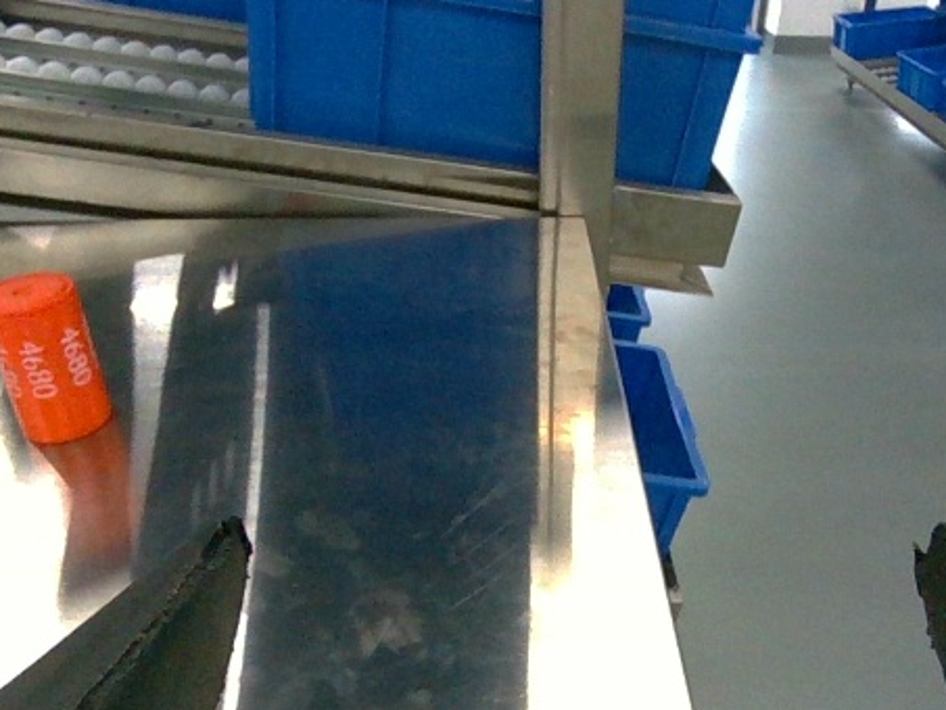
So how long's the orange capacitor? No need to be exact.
About 9 centimeters, I think.
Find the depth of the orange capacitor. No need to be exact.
The orange capacitor sits about 42 centimeters away.
